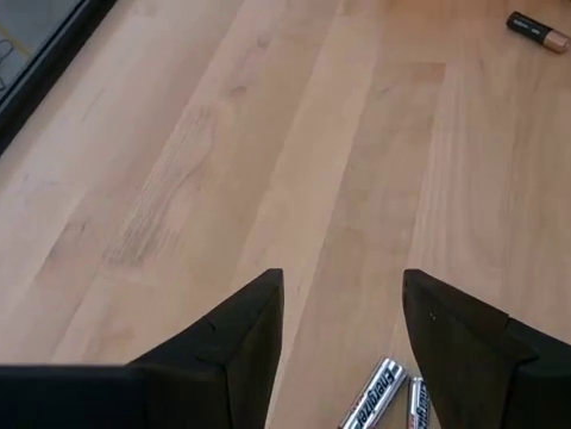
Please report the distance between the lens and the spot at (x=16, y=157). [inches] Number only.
13.4
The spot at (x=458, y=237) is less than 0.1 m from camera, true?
No.
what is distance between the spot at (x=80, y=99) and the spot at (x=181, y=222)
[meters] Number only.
0.187
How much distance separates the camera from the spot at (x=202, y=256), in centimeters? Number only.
23.8
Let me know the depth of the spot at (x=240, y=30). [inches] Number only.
13.3
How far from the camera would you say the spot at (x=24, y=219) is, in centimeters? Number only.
30.1
